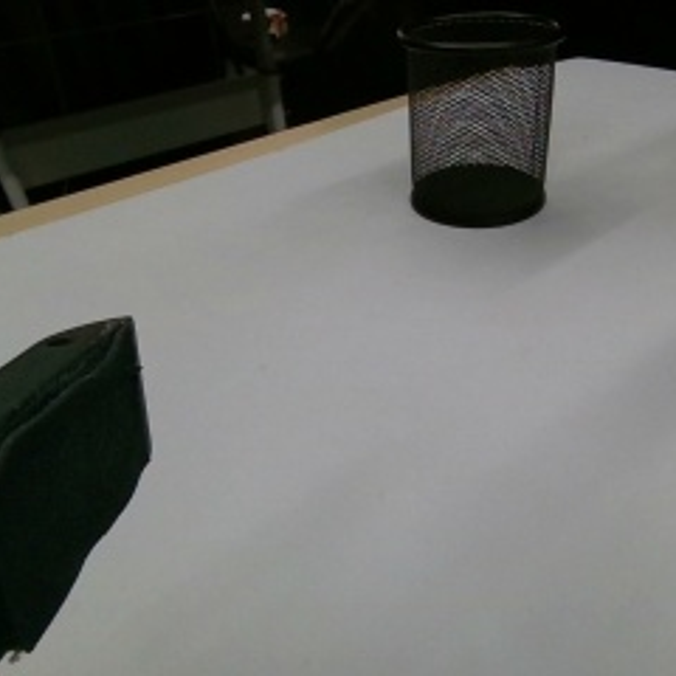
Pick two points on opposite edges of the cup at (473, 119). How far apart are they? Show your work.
Actual size ≈ 7.8 cm
Edge pixels: (409, 119), (550, 119)
Size in the image = 550 − 409 = 141 px
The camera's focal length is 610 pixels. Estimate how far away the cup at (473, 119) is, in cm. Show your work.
Depth = focal length × actual size / size in the image = 610 × 7.8 / 141 = 33.7 cm
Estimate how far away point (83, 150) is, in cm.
158.1
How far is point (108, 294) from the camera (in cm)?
31.9
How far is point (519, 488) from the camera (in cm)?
20.5
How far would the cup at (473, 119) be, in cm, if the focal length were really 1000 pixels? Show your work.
Depth = focal length × actual size / size in the image = 1000 × 7.8 / 141 = 55.3 cm
